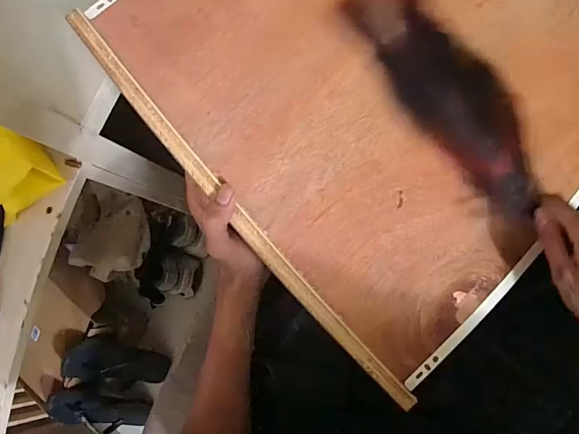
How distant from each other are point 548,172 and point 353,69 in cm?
21.3

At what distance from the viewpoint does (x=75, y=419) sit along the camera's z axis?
0.830 m

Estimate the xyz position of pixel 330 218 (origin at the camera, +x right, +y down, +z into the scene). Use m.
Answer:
(0.032, 0.001, 0.359)

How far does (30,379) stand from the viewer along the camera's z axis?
851 mm

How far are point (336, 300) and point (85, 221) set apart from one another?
2.425 feet

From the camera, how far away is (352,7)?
35.7 centimetres

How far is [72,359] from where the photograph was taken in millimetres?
807

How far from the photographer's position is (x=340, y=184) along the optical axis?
359 mm

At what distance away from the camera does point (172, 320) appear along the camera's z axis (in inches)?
35.09

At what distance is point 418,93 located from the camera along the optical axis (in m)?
0.366

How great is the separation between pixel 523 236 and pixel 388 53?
0.678 ft

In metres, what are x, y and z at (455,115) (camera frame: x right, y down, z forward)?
(0.143, -0.089, 0.364)

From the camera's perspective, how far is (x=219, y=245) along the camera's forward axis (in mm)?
349

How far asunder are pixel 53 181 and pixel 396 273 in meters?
0.322

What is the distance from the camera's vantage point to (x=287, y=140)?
357mm

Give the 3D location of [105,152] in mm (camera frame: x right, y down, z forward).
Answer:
(-193, -66, 441)
